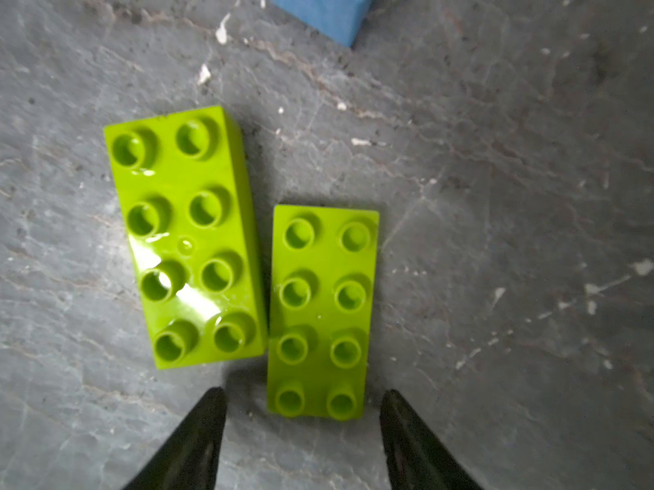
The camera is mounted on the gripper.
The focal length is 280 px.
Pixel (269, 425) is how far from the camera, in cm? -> about 10 cm
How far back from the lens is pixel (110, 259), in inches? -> about 3 in
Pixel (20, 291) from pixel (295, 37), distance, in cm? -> about 12 cm
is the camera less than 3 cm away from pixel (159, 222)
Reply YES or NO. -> NO
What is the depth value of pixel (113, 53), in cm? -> about 8 cm
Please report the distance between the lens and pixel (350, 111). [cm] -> about 9 cm
